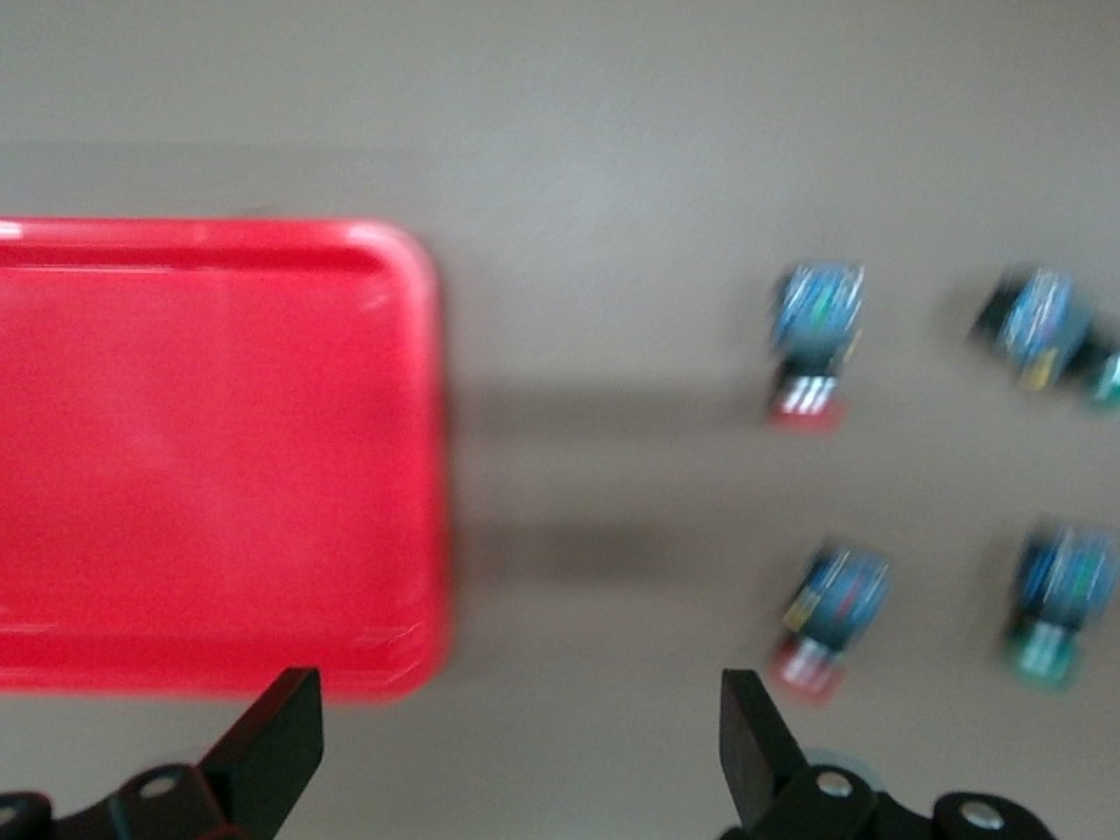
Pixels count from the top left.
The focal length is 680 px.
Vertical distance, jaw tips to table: 22 centimeters
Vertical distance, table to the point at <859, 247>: 0 centimeters
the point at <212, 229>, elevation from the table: 2 centimeters
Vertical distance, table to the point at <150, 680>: 2 centimeters
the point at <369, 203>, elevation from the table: 0 centimeters
